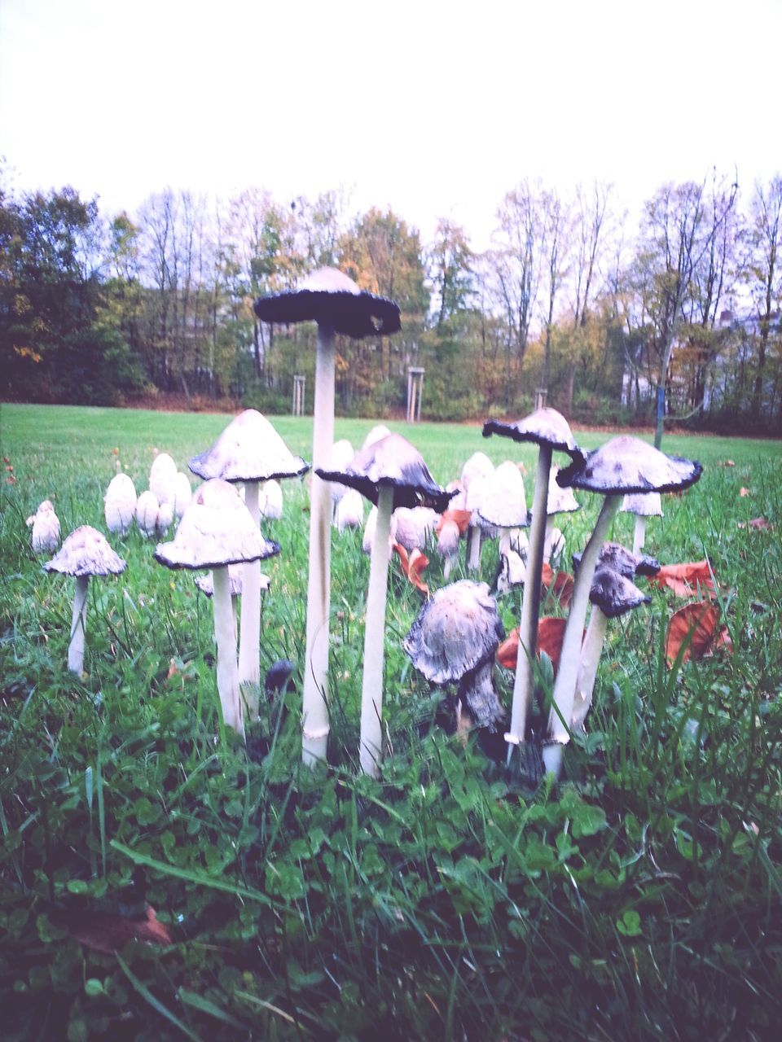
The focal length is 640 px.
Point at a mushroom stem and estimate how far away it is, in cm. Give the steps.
Pixel: (320, 561)
Edge pixels: (314, 763), (323, 323)
Apparent span = √((323 − 314)² + (763 − 323)²) = 440 px
True span ≈ 22.3 cm
Distance from the camera = focal length × true span ÷ apparent span = 640 × 22.3 ÷ 440 = 32.4 cm
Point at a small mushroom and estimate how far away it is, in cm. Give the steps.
Pixel: (389, 491)
Edge pixels: (364, 772), (392, 435)
Apparent span = √((392 − 364)² + (772 − 435)²) = 338 px
True span ≈ 15.5 cm
Distance from the camera = focal length × true span ÷ apparent span = 640 × 15.5 ÷ 338 = 29.3 cm
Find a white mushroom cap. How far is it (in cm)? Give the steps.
Pixel: (215, 531)
Edge pixels: (155, 549), (252, 521)
Apparent span = √((252 − 155)² + (549 − 521)²) = 101 px
True span ≈ 4.7 cm
Distance from the camera = focal length × true span ÷ apparent span = 640 × 4.7 ÷ 101 = 29.8 cm
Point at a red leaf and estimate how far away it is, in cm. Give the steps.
Pixel: (119, 930)
Edge pixels: (71, 931), (167, 930)
Apparent span = √((167 − 71)² + (931 − 930)²) = 96 px
True span ≈ 3.9 cm
Distance from the camera = focal length × true span ÷ apparent span = 640 × 3.9 ÷ 96 = 26.0 cm
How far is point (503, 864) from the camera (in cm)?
28.3
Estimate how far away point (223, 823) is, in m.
0.296
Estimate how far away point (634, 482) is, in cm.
26.5
